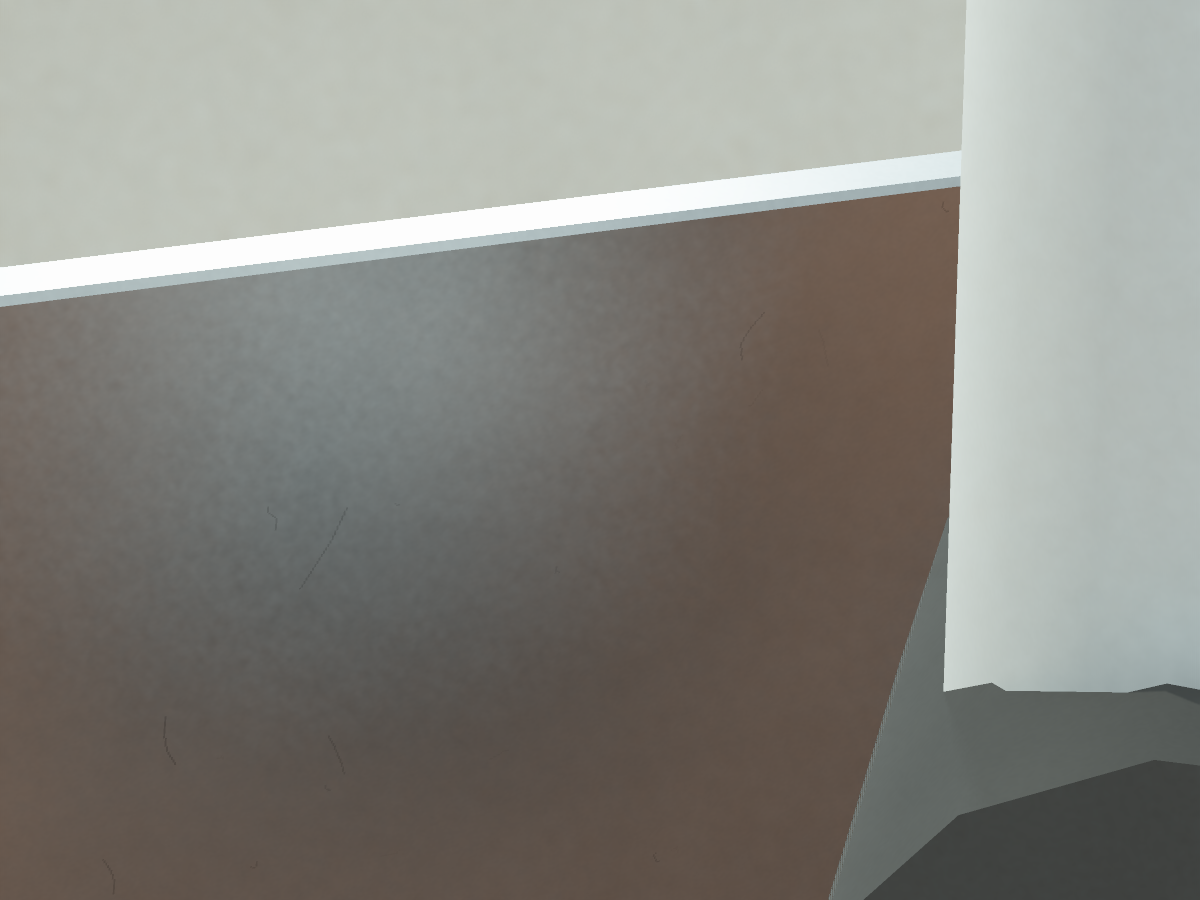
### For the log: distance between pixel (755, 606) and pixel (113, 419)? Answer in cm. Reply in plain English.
The actual distance between pixel (755, 606) and pixel (113, 419) is close to 11.3 centimeters.

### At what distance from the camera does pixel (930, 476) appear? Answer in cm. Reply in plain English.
The depth at pixel (930, 476) is 56.9 centimeters.

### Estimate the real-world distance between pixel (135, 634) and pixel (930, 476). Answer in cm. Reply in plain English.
As the crow flies, pixel (135, 634) to pixel (930, 476) is 12.1 centimeters.

